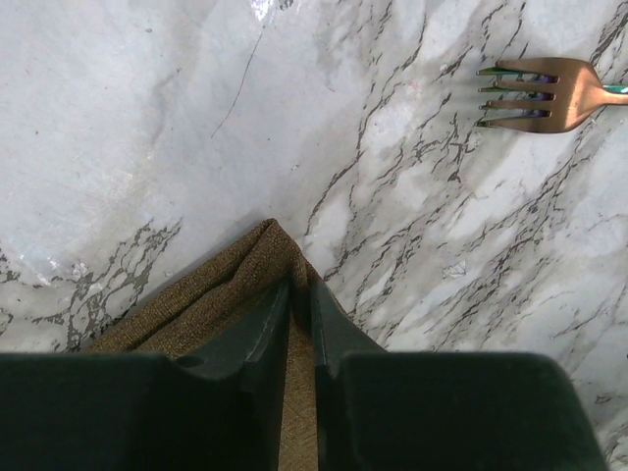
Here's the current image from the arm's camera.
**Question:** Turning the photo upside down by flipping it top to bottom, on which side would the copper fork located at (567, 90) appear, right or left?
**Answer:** right

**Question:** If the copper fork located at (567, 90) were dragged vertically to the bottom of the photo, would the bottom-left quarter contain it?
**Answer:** no

